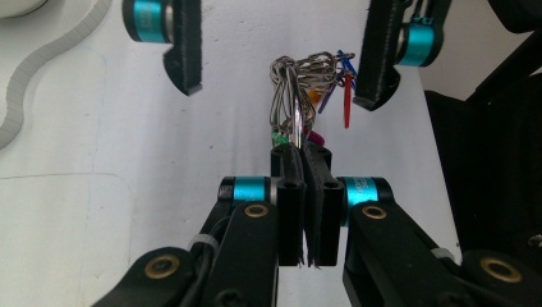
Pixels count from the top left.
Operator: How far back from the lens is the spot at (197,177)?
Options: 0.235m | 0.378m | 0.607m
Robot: 0.235m
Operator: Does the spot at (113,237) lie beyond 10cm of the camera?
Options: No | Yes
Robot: Yes
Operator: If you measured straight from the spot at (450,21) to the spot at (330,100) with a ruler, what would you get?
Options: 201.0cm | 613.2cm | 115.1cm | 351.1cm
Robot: 115.1cm
